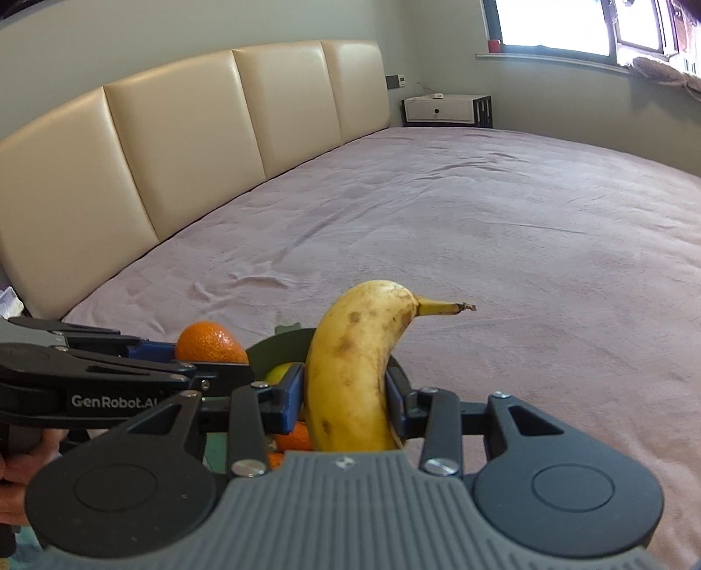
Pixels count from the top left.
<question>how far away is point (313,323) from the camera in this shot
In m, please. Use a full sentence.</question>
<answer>Relative to the camera, point (313,323) sits at a depth of 0.468 meters.</answer>
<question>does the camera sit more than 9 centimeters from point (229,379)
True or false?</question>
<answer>True</answer>
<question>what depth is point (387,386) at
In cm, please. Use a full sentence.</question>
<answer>From the viewpoint of this photo, point (387,386) is 12.3 centimeters away.</answer>
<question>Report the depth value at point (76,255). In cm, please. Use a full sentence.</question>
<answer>Point (76,255) appears at a camera distance of 66.8 centimeters.</answer>
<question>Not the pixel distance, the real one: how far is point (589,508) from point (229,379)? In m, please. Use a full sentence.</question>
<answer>A string stretched from point (589,508) to point (229,379) would measure 0.161 meters.</answer>
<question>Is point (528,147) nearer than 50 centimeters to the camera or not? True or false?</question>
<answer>False</answer>
